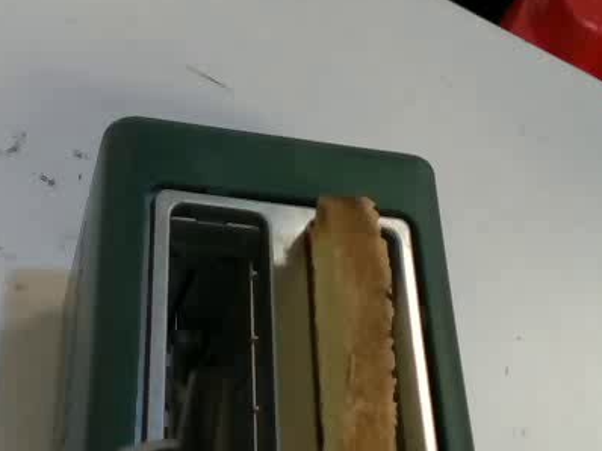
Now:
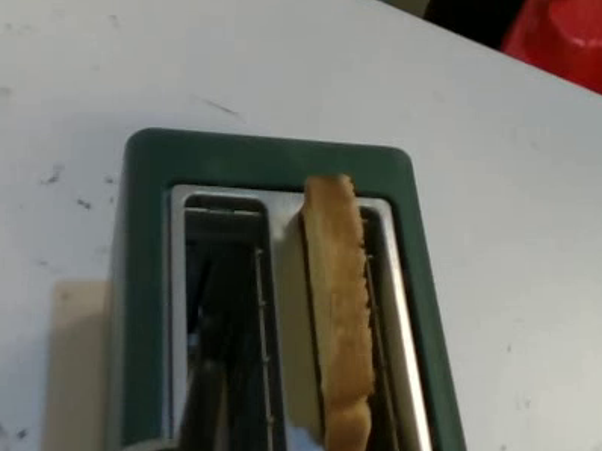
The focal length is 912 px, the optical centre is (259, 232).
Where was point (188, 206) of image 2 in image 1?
[174, 215]
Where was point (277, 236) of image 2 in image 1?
[278, 260]
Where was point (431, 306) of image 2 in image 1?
[453, 353]
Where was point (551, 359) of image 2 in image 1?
[551, 383]
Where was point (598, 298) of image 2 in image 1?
out of view
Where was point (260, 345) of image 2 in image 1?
[251, 389]
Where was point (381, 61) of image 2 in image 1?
[386, 36]
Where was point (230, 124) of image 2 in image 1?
[217, 98]
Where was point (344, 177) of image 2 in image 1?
[367, 202]
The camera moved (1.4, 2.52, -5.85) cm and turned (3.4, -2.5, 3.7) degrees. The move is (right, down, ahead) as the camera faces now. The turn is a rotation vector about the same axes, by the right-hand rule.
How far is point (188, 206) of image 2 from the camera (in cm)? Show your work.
Match in image 1: (174, 215)
Lens distortion: small
Without the rotation = (174, 215) rotated by (-3.4, 2.5, -3.7) degrees = (215, 273)
Disparity in y = 273 − 206 = 67 px
Pixels from centre = 273 − 232 = 41 px
Depth = (focal length × move down − pixels from centre × move ahead) ÷ disparity = (912 × 2.52 − 41 × (-5.85)) ÷ 67 = (2298.24 − (-239.85)) ÷ 67 = 2538.09 ÷ 67 = 37.9 cm
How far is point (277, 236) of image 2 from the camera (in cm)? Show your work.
Match in image 1: (278, 260)
Lens distortion: small
Without the rotation = (278, 260) rotated by (-3.4, 2.5, -3.7) degrees = (322, 312)
Disparity in y = 312 − 236 = 76 px
Pixels from centre = 312 − 232 = 80 px
Depth = (focal length × move down − pixels from centre × move ahead) ÷ disparity = (912 × 2.52 − 80 × (-5.85)) ÷ 76 = (2298.24 − (-468)) ÷ 76 = 2766.24 ÷ 76 = 36.4 cm
